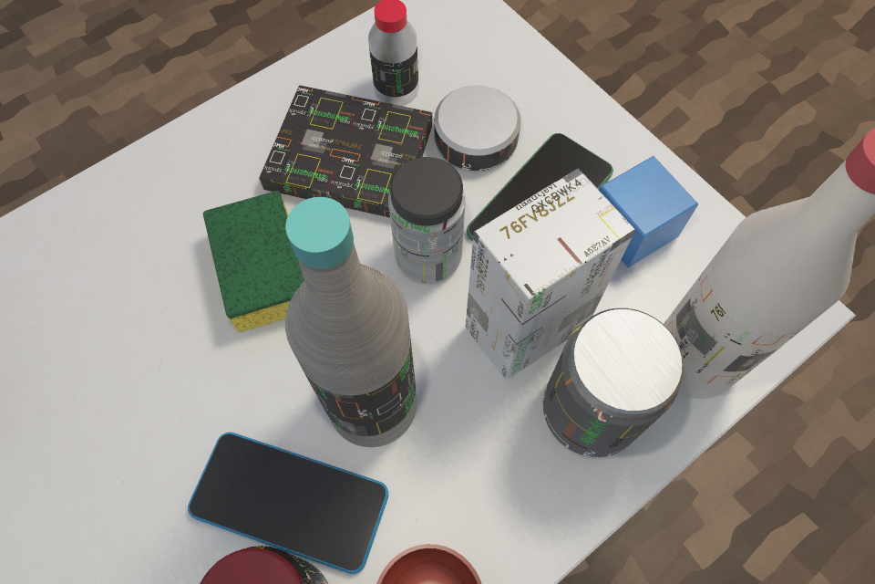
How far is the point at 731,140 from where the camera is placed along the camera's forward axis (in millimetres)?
1487

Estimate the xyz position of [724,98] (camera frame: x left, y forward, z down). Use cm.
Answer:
(-62.2, 153.5, -42.0)

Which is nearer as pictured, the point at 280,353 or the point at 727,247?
the point at 727,247

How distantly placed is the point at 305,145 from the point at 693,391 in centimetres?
42.3

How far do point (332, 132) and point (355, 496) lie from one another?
0.349 metres

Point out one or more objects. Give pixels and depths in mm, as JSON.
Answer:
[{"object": "sponge", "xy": [253, 259], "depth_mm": 619}, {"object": "bottle", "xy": [349, 329], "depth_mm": 395}]

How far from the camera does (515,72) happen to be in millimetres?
757

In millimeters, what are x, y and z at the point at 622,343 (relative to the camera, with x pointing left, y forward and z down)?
(-128, 490, 36)

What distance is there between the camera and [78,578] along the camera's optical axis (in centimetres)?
54.7

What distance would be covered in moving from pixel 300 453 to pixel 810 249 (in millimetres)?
407

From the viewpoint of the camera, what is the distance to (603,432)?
0.507m

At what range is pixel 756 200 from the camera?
1.425 m

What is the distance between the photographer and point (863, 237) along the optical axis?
1.389 m

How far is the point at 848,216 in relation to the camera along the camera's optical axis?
1.241 feet

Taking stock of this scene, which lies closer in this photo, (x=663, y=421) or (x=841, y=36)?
(x=663, y=421)

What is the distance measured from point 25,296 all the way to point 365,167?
334 mm

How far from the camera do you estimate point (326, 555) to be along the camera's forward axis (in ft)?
1.790

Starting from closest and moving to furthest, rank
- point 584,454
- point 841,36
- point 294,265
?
1. point 584,454
2. point 294,265
3. point 841,36
